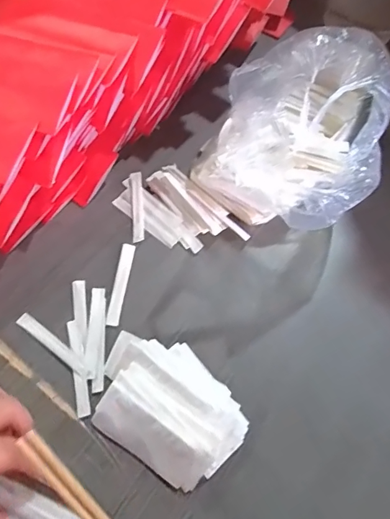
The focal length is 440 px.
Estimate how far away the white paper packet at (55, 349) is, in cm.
43.8
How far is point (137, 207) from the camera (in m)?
0.523
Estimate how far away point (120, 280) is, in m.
0.473
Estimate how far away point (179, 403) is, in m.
0.391
